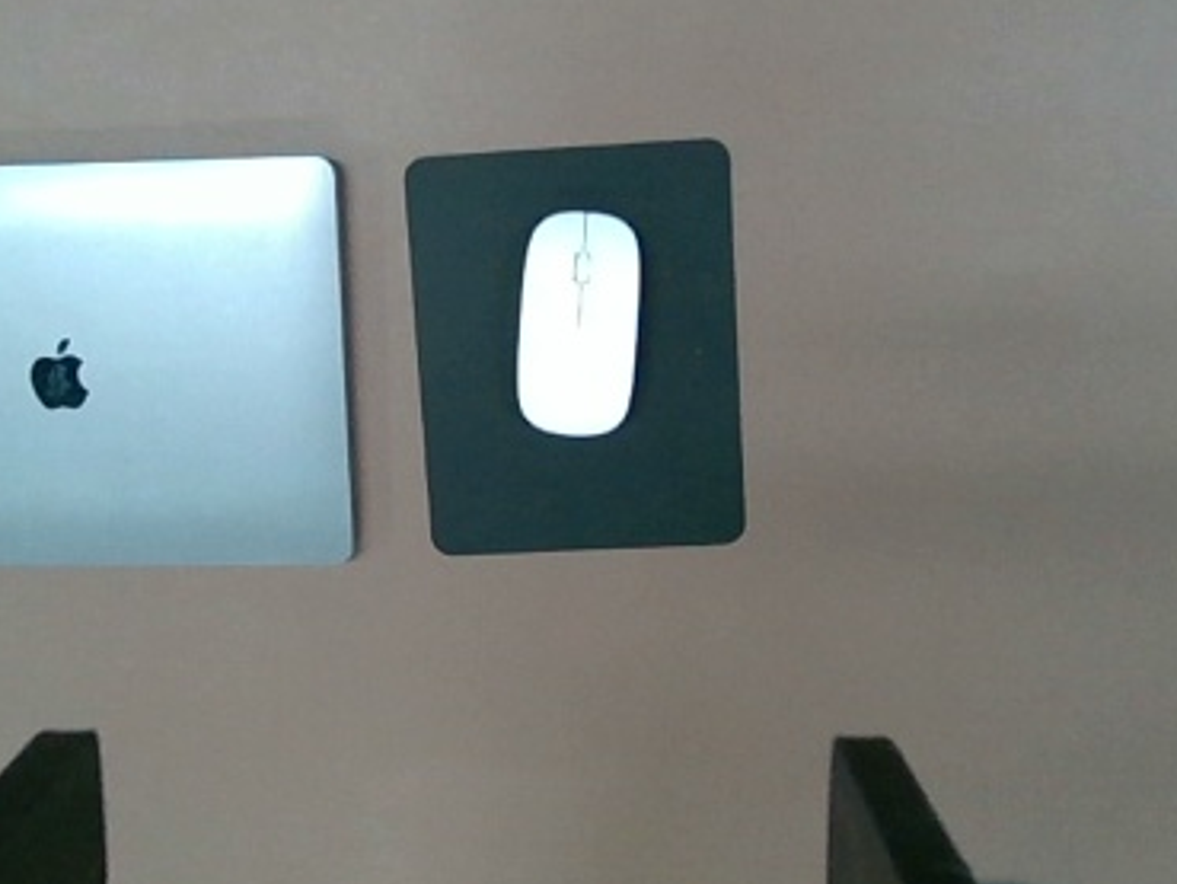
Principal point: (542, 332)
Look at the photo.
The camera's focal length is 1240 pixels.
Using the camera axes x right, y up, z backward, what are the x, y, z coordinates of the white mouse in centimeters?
[1.8, 0.3, -62.0]
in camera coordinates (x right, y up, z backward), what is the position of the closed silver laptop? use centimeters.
[-25.3, -1.7, -64.5]
